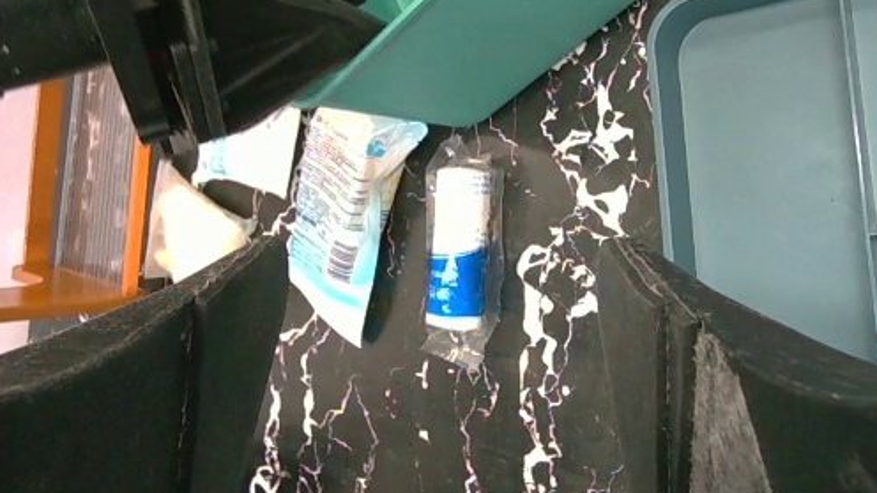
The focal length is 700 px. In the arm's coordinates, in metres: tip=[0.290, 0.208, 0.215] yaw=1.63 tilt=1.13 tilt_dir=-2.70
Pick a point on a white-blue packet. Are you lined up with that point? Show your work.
White-blue packet: pixel (354, 156)
Going straight down, the gripper lands at: (723, 248)
Error right in the image ≈ -0.189 m
Error up in the image ≈ 0.051 m
Image right, in the arm's axes = (cos(yaw), sin(yaw)) = (cos(1.63), sin(1.63)) = (-0.059, 0.998)
Image up, in the arm's axes = (-sin(yaw), cos(yaw)) = (-0.998, -0.059)
Move = error right × image right + error up × image up = -0.189 × (-0.059, 0.998) + 0.051 × (-0.998, -0.059) = (-0.040, -0.192) m
New position = tip + move = (0.290, 0.208) + (-0.040, -0.192) = (0.250, 0.016) m
Length of the move = √((-0.040)² + (-0.192)²) = 0.196 m
Lined up (within 0.02 m)? 0.196 ≥ 0.02, so no
